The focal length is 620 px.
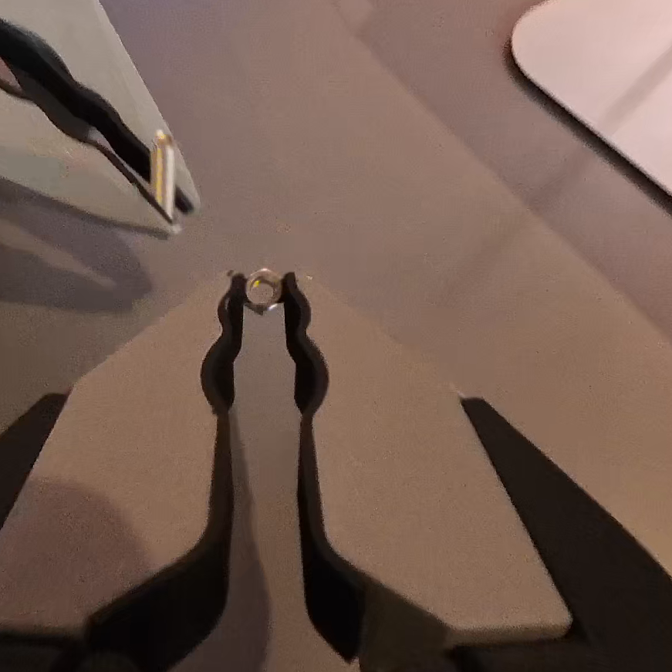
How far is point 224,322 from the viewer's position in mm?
112

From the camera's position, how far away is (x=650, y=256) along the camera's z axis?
242mm

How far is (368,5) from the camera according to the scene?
29.2 centimetres

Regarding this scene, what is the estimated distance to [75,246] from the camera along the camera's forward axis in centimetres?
22.7

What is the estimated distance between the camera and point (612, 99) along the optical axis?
270mm

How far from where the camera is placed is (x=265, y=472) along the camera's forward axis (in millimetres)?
197
